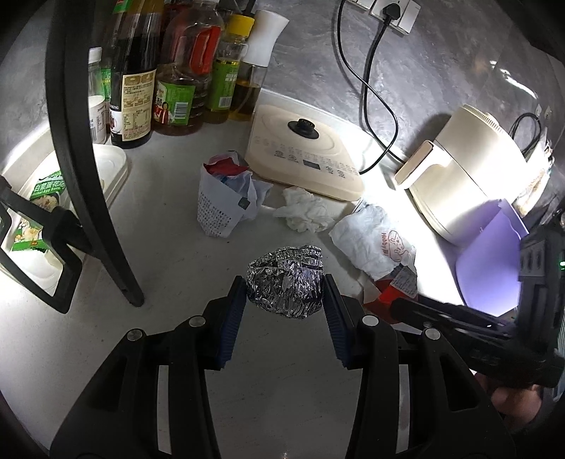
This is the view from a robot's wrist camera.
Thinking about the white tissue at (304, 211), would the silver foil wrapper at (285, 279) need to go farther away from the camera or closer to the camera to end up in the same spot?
farther

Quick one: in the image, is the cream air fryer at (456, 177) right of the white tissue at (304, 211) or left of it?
right

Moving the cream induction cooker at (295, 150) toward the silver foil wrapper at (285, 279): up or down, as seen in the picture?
down

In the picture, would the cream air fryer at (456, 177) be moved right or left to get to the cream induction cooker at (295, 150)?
left

